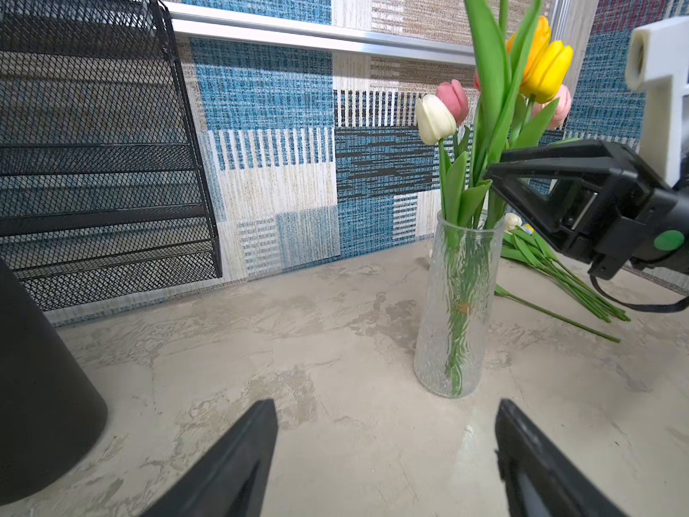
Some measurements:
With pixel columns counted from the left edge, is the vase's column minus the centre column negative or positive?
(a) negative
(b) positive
b
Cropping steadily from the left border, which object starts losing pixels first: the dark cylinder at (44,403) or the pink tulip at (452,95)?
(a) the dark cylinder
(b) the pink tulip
a
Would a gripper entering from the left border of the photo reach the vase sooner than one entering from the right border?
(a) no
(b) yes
a
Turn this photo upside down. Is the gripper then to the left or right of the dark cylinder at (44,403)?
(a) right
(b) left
b
